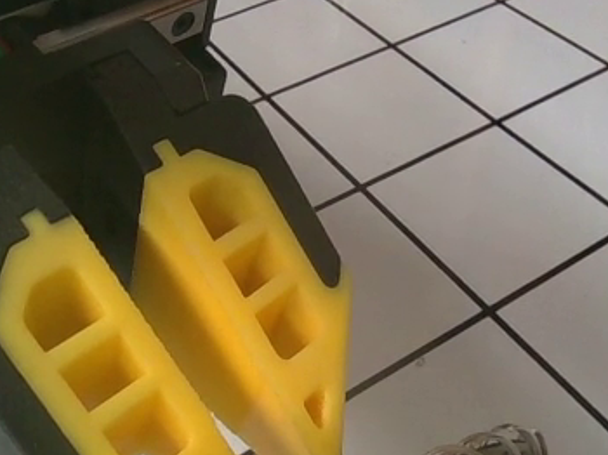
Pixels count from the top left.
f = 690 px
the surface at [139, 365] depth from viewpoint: 10 centimetres
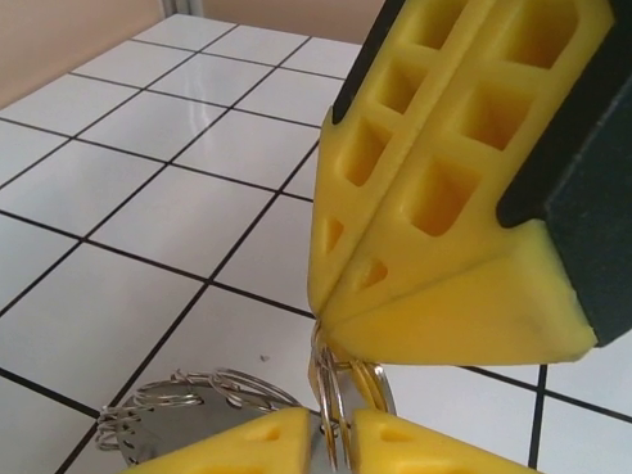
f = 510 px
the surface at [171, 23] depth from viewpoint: 65 centimetres
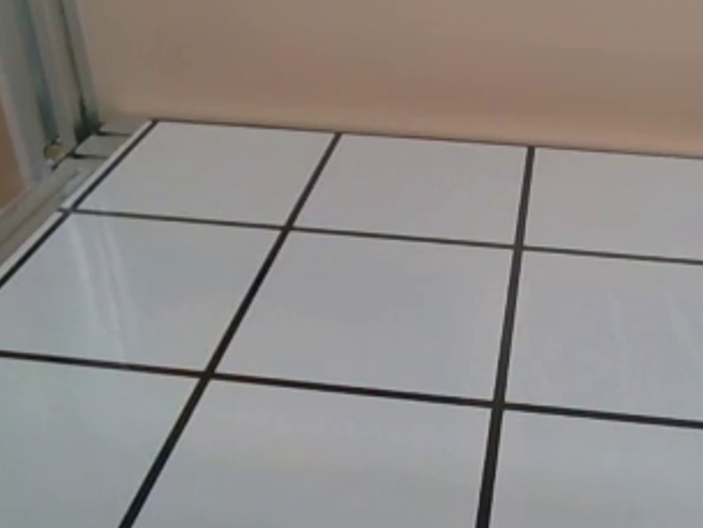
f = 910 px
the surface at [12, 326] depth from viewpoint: 35 centimetres
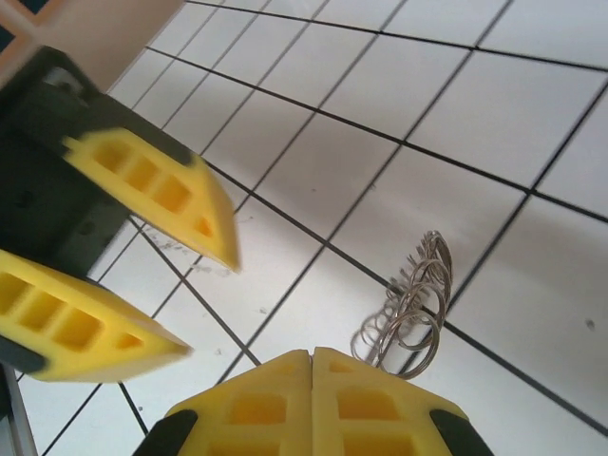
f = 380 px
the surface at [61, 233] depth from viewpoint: 15 centimetres
